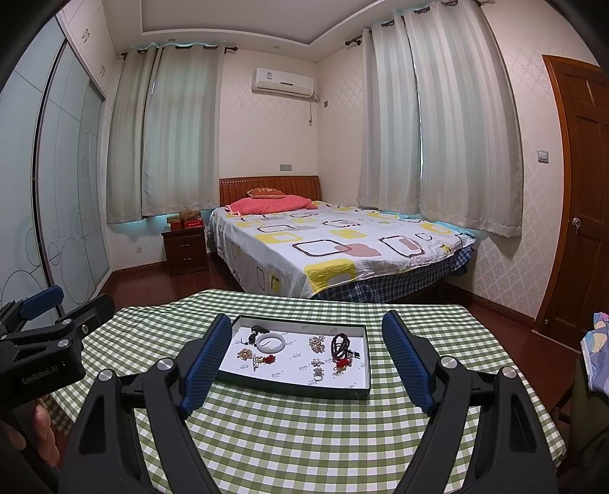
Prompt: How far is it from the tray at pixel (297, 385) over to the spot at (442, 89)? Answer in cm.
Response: ~216 cm

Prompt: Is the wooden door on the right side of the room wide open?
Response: No, the wooden door is shut.

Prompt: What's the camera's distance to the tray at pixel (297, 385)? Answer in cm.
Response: ~36 cm

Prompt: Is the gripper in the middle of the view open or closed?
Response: It is open

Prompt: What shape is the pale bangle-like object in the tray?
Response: A round ring

